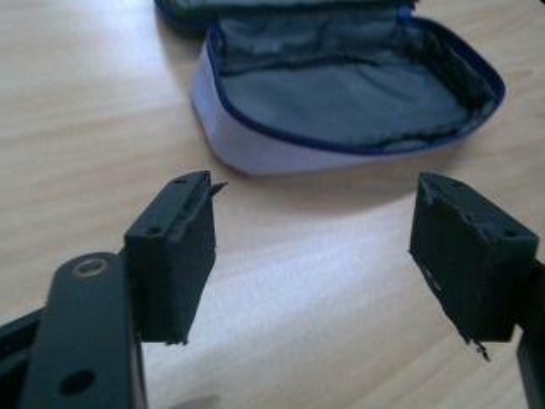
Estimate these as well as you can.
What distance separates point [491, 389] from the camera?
0.185 m
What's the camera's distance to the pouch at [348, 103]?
0.272 m
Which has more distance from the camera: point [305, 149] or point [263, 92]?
point [263, 92]
